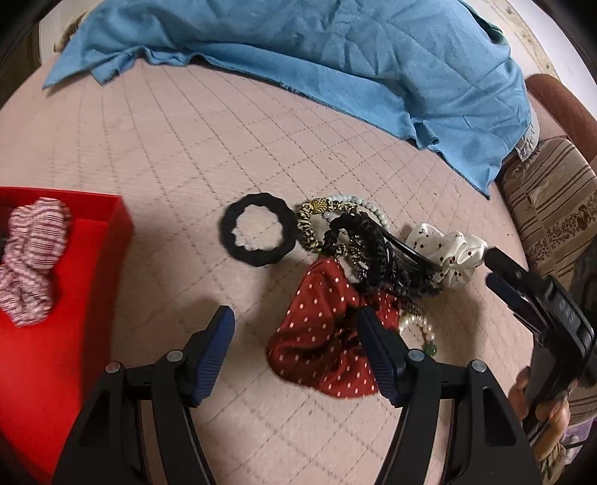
- Could you check if pixel (x=160, y=316) is closer to the camera than 6 cm? Yes or no?
- no
- Pixel (x=228, y=285) — depth? Report lengths in centimeters.
- 14.1 cm
- Please estimate how far pixel (x=318, y=367) lies from pixel (x=142, y=324). Report lengths in centimeters.
- 10.6 cm
- How much distance separates the camera from pixel (x=318, y=367)? Report lengths in centimeters.
- 10.7 cm
- How far away from the viewer does pixel (x=283, y=219) sit? Report lengths in centimeters.
- 17.2 cm
- what depth is pixel (x=255, y=77) at
Report lengths in centimeters.
- 26.0 cm
